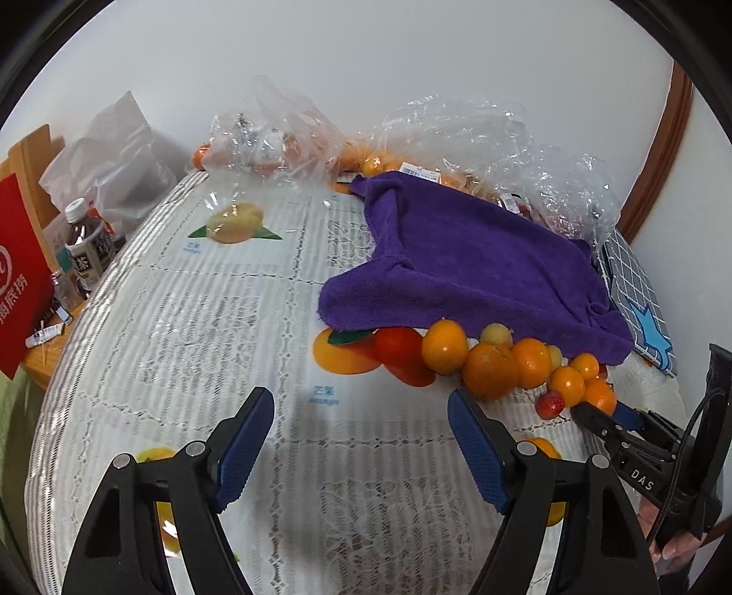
<question>Work out how far the spot at (440,342) is from the spot at (298,170). I need it in centimetres. Reply in plain English.</question>
<answer>The Euclidean distance from the spot at (440,342) to the spot at (298,170) measures 25 centimeters.</answer>
<question>Work out how far the spot at (370,471) is from the spot at (242,251). I need it in centimetres. Reply in plain English.</question>
<answer>The Euclidean distance from the spot at (370,471) to the spot at (242,251) measures 19 centimeters.</answer>
<question>Work out how far the spot at (442,212) is from the spot at (417,392). I need it in centimetres. Reply in plain English.</question>
<answer>The Euclidean distance from the spot at (442,212) to the spot at (417,392) measures 25 centimeters.</answer>
<question>I'd like to know which is nearer the camera: the spot at (298,170) or the spot at (442,212). Reply in plain English.</question>
<answer>Comparing the spot at (298,170) and the spot at (442,212), the smaller distance from the camera belongs to the spot at (298,170).</answer>
<question>Is the camera closer to the spot at (242,251) than to the spot at (370,471)? Write 1 for yes and 0 for no.</question>
<answer>0</answer>
<question>Which has the larger distance to the camera, the spot at (597,311) or the spot at (417,392)? Reply in plain English.</question>
<answer>Between the spot at (597,311) and the spot at (417,392), the more distant from the lens is the spot at (597,311).</answer>
